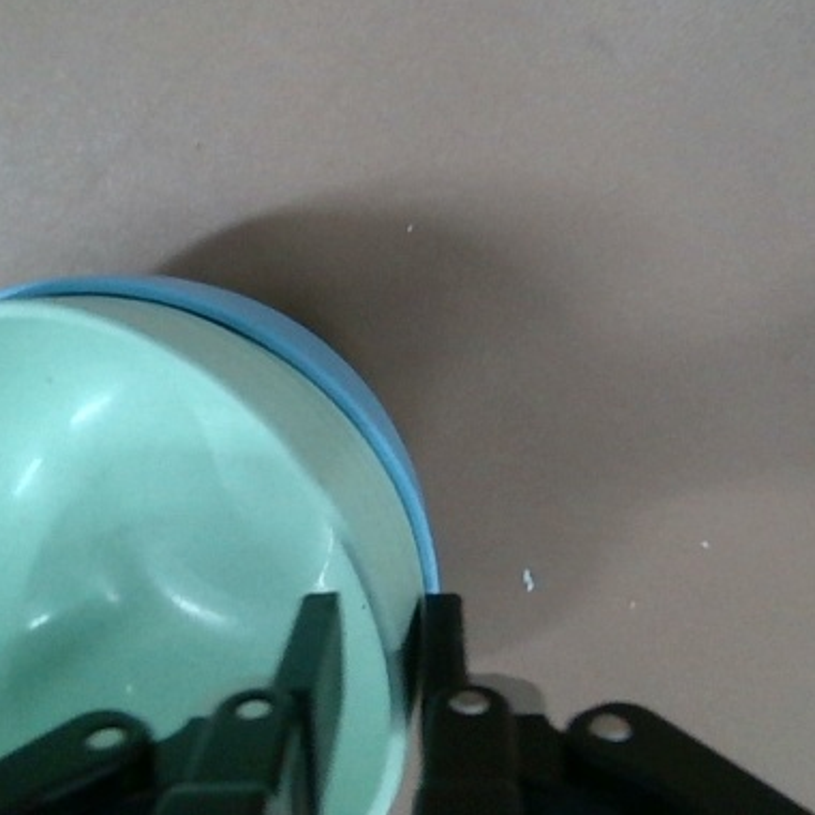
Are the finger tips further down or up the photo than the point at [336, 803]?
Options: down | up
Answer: up
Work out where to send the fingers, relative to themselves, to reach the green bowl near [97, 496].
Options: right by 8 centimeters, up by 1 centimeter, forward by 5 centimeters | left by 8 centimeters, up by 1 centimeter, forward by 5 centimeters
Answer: left by 8 centimeters, up by 1 centimeter, forward by 5 centimeters
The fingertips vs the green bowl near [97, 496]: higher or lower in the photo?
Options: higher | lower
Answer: lower
